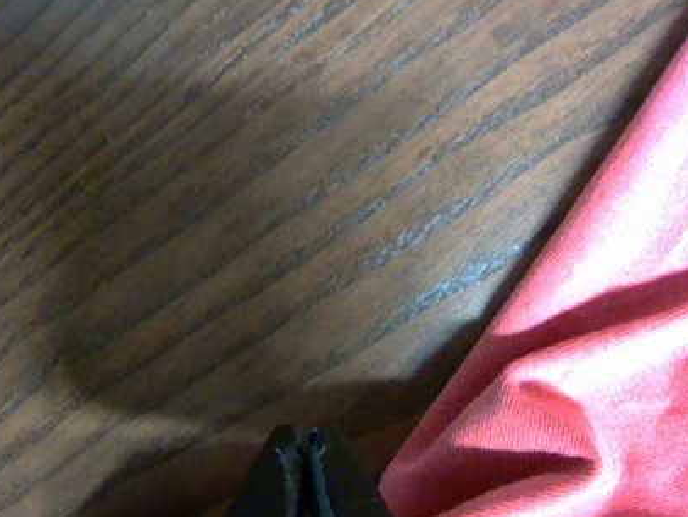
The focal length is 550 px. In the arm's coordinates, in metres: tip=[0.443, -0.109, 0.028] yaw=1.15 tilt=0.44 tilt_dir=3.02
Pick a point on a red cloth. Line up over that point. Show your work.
Red cloth: pixel (629, 438)
Where the gripper would land: (324, 394)
Error right in the picture: about 0.067 m
Error up in the picture: about -0.006 m
Picture right, in the arm's axes = (cos(yaw), sin(yaw)) = (cos(1.15), sin(1.15)) = (0.408, 0.913)
Picture up, in the arm's axes = (-sin(yaw), cos(yaw)) = (-0.913, 0.408)
Move = error right * picture right + error up * picture up = 0.067 * (0.408, 0.913) + (-0.006) * (-0.913, 0.408) = (0.033, 0.059) m
Target = tip + move = (0.443, -0.109) + (0.033, 0.059) = (0.476, -0.050) m
Distance to move = sqrt(0.033^2 + 0.059^2) = 0.068 m
Lined up before the move (within 0.02 m)? 0.068 >= 0.02, so no
